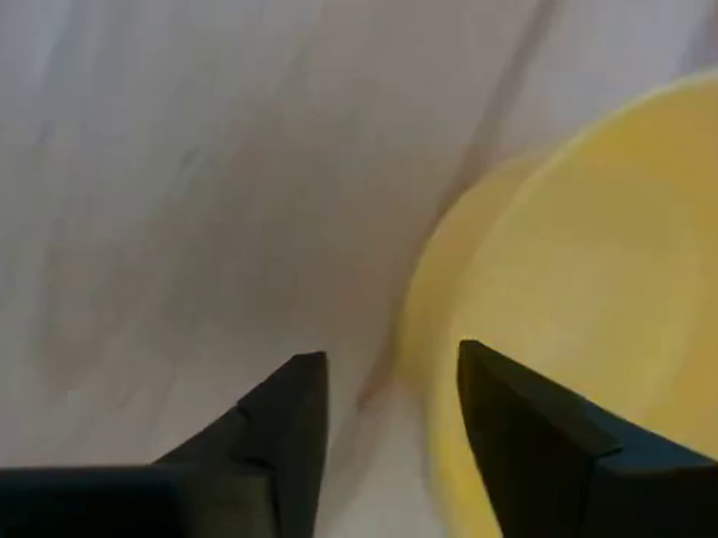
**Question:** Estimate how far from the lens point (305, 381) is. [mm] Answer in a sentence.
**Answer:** Point (305, 381) sits 83 mm from the camera.

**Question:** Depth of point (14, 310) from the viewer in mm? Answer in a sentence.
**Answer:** Point (14, 310) lies at roughly 101 mm from the camera.

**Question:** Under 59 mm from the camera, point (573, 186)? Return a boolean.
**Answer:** False

